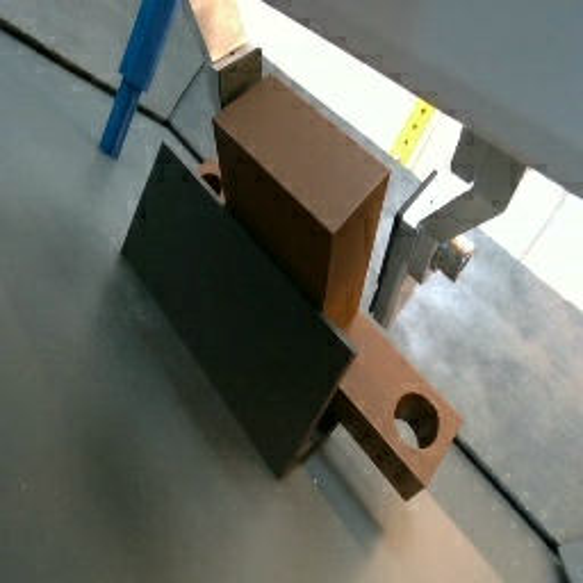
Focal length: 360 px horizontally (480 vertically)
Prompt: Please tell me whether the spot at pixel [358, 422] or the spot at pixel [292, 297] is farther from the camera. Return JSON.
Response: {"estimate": "spot at pixel [358, 422]"}

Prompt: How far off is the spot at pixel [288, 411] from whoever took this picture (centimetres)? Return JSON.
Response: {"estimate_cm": 13.7}

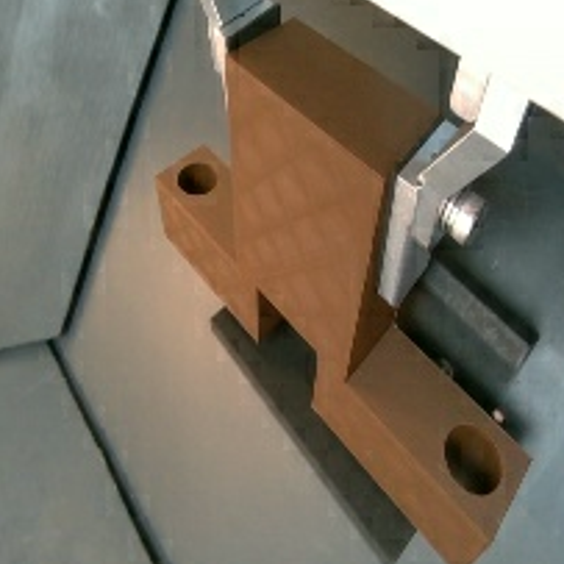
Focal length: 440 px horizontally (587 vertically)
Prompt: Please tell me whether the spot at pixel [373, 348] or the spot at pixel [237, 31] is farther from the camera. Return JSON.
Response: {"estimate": "spot at pixel [373, 348]"}

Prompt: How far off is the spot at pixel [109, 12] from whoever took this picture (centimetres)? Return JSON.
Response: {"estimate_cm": 28.8}

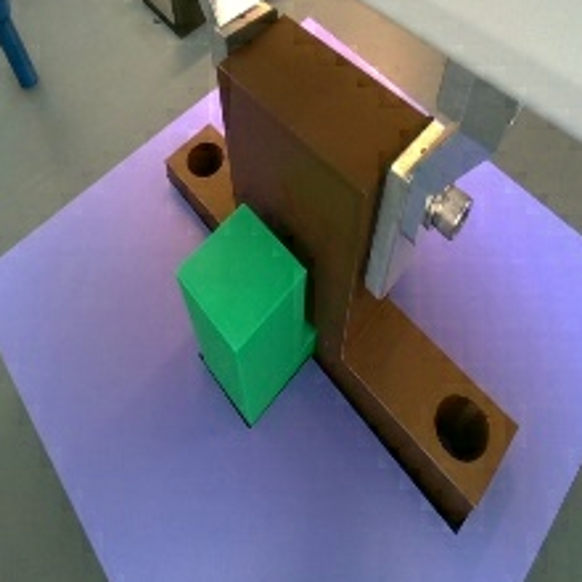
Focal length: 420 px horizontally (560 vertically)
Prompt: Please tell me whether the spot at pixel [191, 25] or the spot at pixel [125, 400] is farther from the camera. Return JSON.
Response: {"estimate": "spot at pixel [191, 25]"}

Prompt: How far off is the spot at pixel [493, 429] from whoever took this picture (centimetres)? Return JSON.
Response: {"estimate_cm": 16.4}

